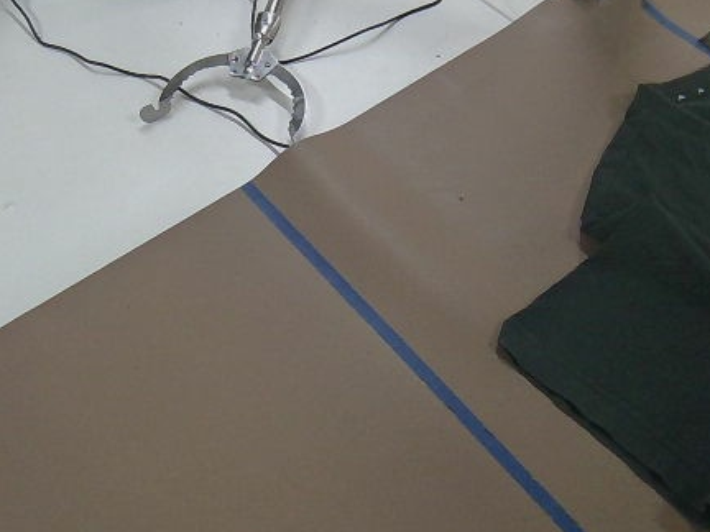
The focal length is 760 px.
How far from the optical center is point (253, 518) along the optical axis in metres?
0.45

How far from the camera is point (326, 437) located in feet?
1.58

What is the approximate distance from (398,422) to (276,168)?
0.23 meters

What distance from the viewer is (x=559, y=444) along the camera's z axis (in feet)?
1.59

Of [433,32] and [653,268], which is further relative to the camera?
[433,32]

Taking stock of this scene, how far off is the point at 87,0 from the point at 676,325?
71.6cm

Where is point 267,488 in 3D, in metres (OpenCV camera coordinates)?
(-0.054, 0.137, 0.462)

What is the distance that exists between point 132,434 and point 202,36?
0.52 metres

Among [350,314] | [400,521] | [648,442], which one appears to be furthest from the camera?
[350,314]

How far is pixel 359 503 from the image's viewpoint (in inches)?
18.13

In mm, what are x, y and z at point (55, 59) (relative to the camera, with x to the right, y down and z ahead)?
(-328, -226, 818)

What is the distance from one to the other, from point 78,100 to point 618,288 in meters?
0.56

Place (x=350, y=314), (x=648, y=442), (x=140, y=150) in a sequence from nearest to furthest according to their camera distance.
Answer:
1. (x=648, y=442)
2. (x=350, y=314)
3. (x=140, y=150)

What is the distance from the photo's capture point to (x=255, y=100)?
79.0 centimetres

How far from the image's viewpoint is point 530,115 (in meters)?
0.64

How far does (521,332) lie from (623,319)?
0.230ft

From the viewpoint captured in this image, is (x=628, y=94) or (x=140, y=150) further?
(x=140, y=150)

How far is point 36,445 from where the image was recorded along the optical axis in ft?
1.55

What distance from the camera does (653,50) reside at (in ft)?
2.26

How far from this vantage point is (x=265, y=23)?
81.0cm

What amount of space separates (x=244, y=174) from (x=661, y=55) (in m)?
0.38

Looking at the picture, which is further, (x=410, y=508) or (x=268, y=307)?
(x=268, y=307)

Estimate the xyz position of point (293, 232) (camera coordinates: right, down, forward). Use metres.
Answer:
(-0.046, -0.025, 0.568)
